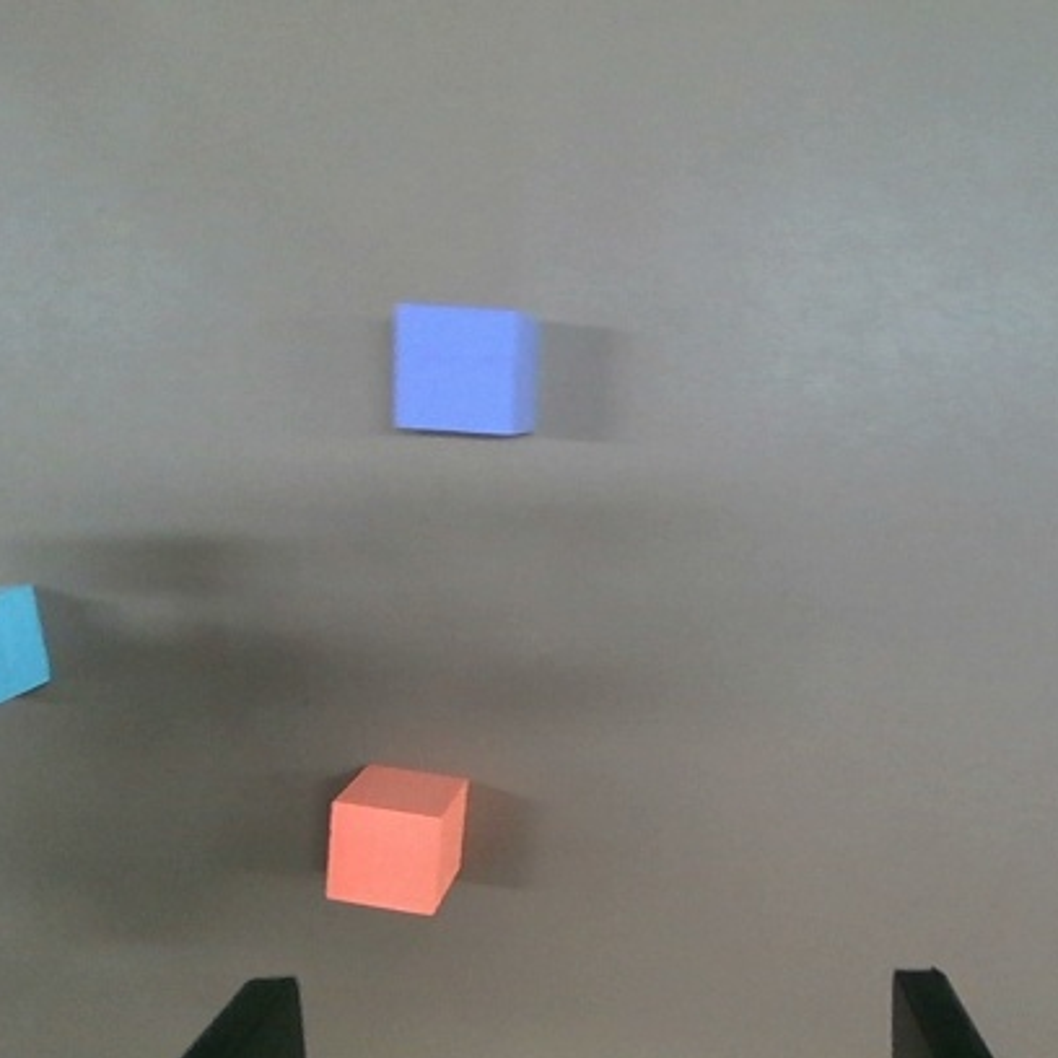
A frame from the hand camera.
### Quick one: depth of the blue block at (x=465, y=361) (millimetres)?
Estimated at 490 millimetres.

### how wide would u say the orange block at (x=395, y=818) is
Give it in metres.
Around 0.074 metres across.

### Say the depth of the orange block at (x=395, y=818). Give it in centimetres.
Estimated at 55.4 centimetres.

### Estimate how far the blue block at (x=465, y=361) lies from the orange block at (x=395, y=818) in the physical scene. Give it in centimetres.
My estimate is 24.9 centimetres.

